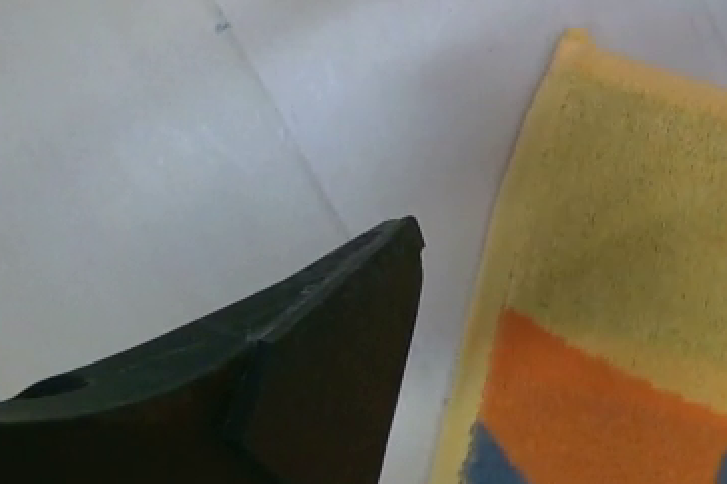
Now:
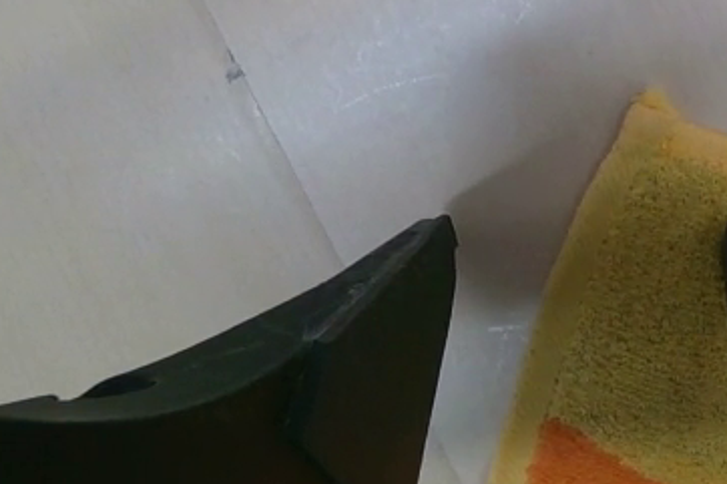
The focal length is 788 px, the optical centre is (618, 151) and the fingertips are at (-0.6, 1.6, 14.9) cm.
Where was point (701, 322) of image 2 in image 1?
[627, 216]
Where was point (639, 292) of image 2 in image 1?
[575, 194]
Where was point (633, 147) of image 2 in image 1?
[563, 73]
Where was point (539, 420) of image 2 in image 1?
[497, 312]
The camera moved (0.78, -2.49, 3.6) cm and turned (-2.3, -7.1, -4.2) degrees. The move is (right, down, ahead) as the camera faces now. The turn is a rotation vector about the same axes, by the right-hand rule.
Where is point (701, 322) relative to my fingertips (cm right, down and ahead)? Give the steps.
In image 1: (627, 216)
Lens distortion: small
With the camera's turn undone = (627, 216) rotated by (2.3, 7.1, 4.2) degrees = (721, 189)
Disparity in y = 189 - 322 = -133 px
Pixels from centre = 189 - 151 = 38 px
Depth = (focal length · move down - pixels from centre · move ahead) / disparity = (788 · (-2.49) - 38 · 3.6) / (-133) = (-1962.12 - 136.8) / (-133) = -2098.92 / (-133) = 15.8 cm
Right of the camera = (x - centre x) · depth / focal length = (701 - 618) · 15.8 / 788 = 1.7 cm
Down from the camera = (y - centre y) · depth / focal length = (322 - 151) · 15.8 / 788 = 3.4 cm
From the fingertips = (right, down, depth) - fingertips = (1.7, 3.4, 15.8) - (-0.6, 1.6, 14.9) = (2.3, 1.8, 0.9) cm
Would closing now pinch that exact spot? no
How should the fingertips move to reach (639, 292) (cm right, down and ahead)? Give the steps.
In image 1: (575, 194)
Lens distortion: small
With the camera's turn undone = (575, 194) rotated by (2.3, 7.1, 4.2) degrees = (671, 163)
Disparity in y = 163 - 292 = -129 px
Pixels from centre = 163 - 151 = 12 px
Depth = (focal length · move down - pixels from centre · move ahead) / disparity = (788 · (-2.49) - 12 · 3.6) / (-129) = (-1962.12 - 43.2) / (-129) = -2005.32 / (-129) = 15.5 cm
Right of the camera = (x - centre x) · depth / focal length = (639 - 618) · 15.5 / 788 = 0.4 cm
Down from the camera = (y - centre y) · depth / focal length = (292 - 151) · 15.5 / 788 = 2.8 cm
From the fingertips = (right, down, depth) - fingertips = (0.4, 2.8, 15.5) - (-0.6, 1.6, 14.9) = (1.0, 1.2, 0.6) cm
Would closing now pinch that exact spot? maybe
